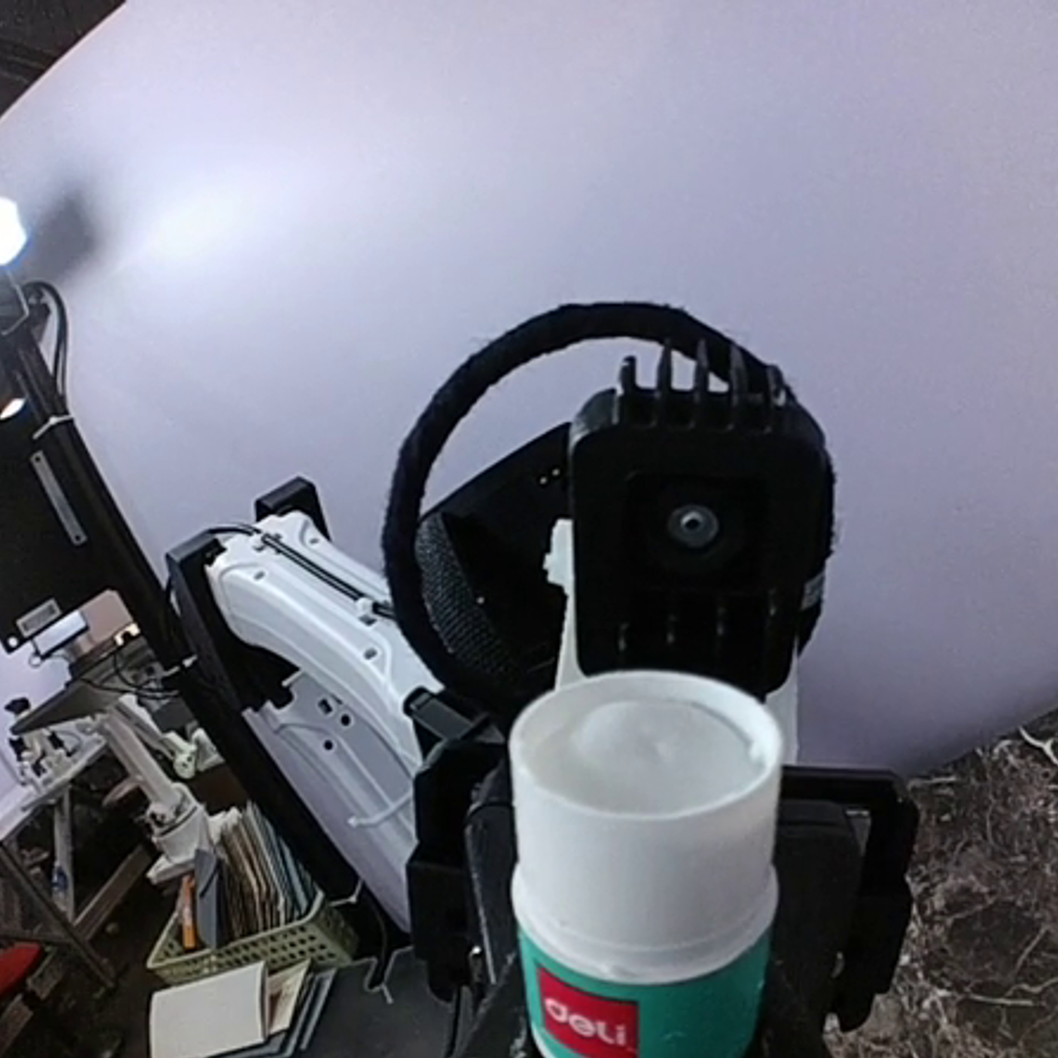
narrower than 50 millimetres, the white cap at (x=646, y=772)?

Yes.

